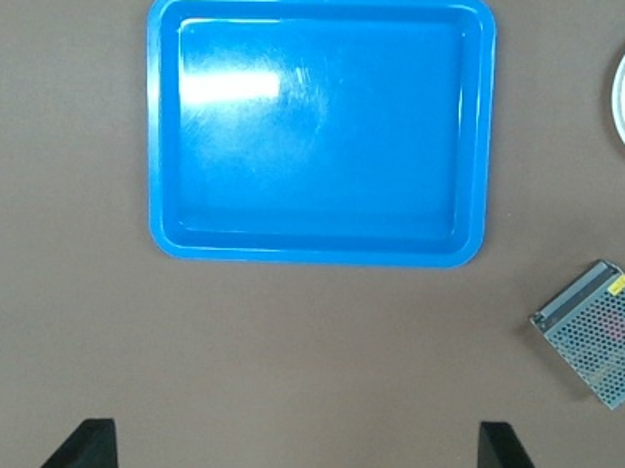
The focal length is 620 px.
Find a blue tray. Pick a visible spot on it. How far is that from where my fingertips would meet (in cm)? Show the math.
Where the fingertips would meet: pixel (297, 455), depth ≈ 16.4 cm
Blue tray: pixel (165, 122), depth ≈ 60.7 cm
Ahead = object depth - fingertip depth = 60.7 - 16.4 = 44.3 cm
Right of the fingertips ≈ -15.8 cm
Down from the fingertips ≈ -16.2 cm
Total distance = √(ahead² + right² + down²) = √(44.3² + (-15.8)² + (-16.2)²) = 49.7 cm
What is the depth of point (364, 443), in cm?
66.9
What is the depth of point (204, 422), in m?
0.669
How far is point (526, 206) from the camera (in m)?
0.628
